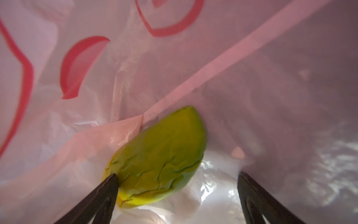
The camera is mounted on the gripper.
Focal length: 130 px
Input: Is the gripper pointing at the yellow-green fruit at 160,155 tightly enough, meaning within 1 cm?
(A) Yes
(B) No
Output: B
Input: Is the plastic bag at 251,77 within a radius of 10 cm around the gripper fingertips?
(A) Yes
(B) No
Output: A
